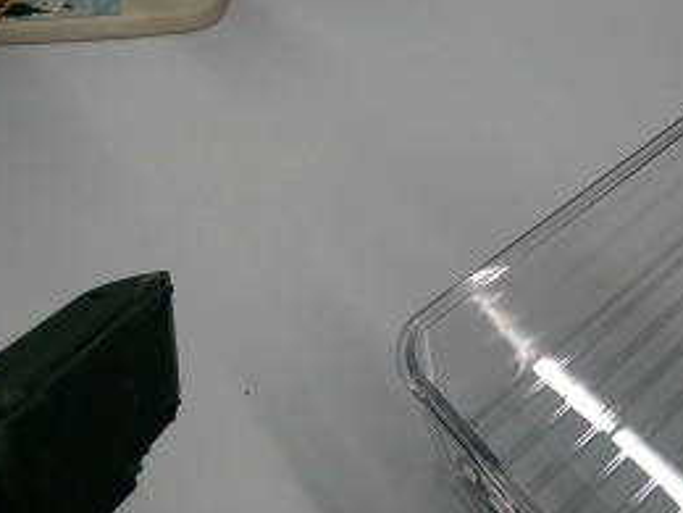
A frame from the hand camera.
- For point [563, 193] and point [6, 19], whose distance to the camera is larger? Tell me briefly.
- Checking point [563, 193] against point [6, 19], the farther from the camera turns out to be point [6, 19].
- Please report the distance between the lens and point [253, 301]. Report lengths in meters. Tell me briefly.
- Looking through the camera, point [253, 301] is about 0.214 metres away.
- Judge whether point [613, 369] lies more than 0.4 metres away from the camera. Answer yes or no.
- No
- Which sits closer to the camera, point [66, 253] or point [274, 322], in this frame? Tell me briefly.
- For point [66, 253] versus point [274, 322], closer to the camera is point [274, 322].
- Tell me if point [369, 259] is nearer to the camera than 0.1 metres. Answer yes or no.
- No
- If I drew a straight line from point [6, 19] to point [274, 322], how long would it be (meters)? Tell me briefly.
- The distance from point [6, 19] to point [274, 322] is 0.265 metres.
